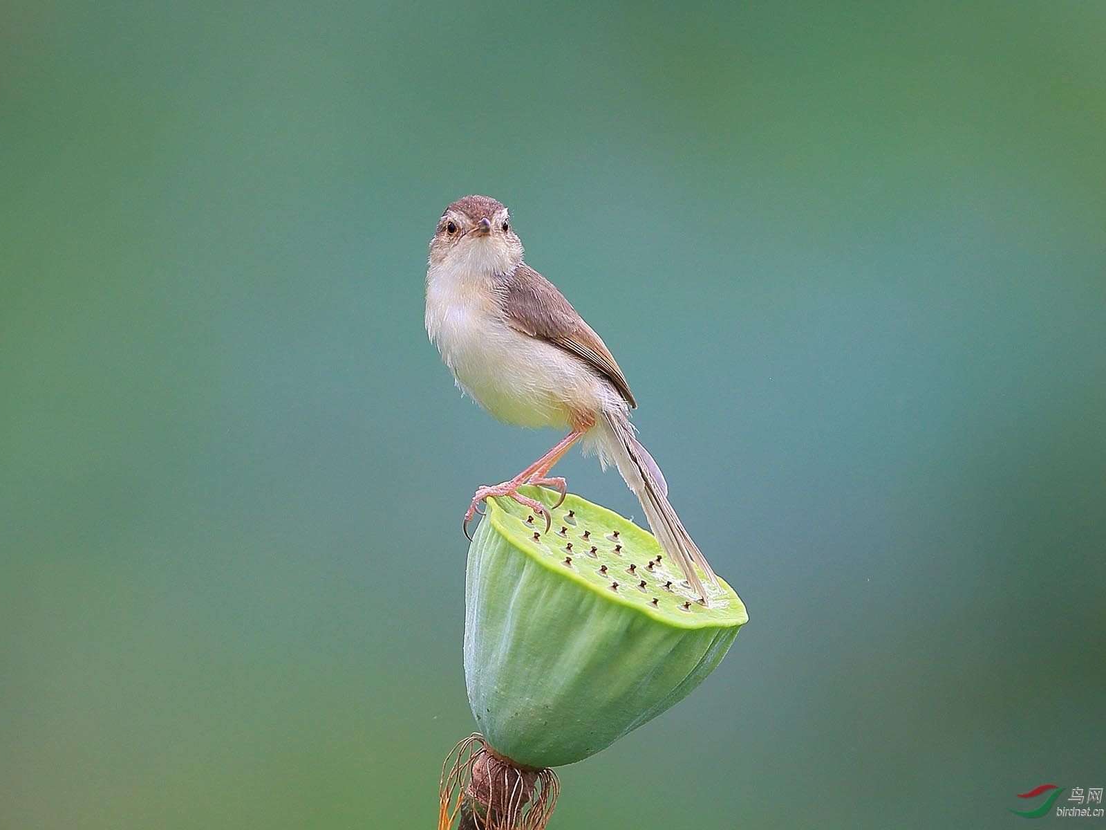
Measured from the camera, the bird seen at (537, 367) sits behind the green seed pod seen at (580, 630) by 12.2 centimetres.
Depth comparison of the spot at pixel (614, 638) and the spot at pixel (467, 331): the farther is the spot at pixel (467, 331).
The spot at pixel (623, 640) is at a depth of 35.2 centimetres.
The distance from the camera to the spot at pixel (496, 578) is 36.4 centimetres.
